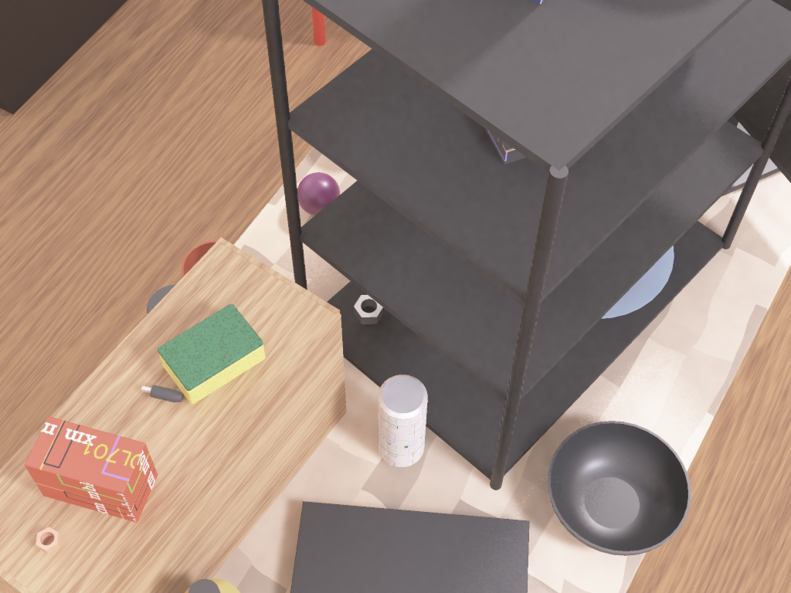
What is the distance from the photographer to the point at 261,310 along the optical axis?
1227 mm

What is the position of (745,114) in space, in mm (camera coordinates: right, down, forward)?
(452, -234, 1540)

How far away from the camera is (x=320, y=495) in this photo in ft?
4.46

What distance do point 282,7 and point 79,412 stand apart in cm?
186.0

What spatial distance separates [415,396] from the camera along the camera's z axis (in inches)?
50.27

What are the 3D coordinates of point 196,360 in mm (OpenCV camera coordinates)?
(-192, 62, 1156)

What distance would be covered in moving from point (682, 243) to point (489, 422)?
0.36 m

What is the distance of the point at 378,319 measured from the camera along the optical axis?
1467mm

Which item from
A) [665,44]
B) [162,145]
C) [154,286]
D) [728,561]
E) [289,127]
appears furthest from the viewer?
[162,145]

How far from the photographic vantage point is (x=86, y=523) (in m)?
1.10

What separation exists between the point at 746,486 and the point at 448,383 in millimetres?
1003

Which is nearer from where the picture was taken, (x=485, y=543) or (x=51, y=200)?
(x=485, y=543)

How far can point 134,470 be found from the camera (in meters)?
1.06

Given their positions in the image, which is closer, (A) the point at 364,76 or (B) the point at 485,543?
(A) the point at 364,76

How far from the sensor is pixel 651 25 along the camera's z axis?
0.95 m

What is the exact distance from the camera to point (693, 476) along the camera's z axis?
2.21m

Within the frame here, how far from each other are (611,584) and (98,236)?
4.991 ft
